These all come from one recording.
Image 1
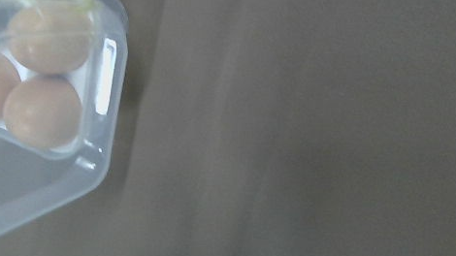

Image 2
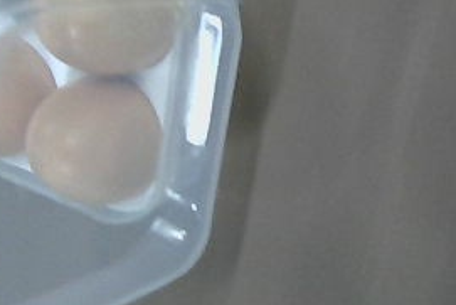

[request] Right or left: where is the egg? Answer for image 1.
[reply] Left
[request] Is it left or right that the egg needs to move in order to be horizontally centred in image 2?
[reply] Right
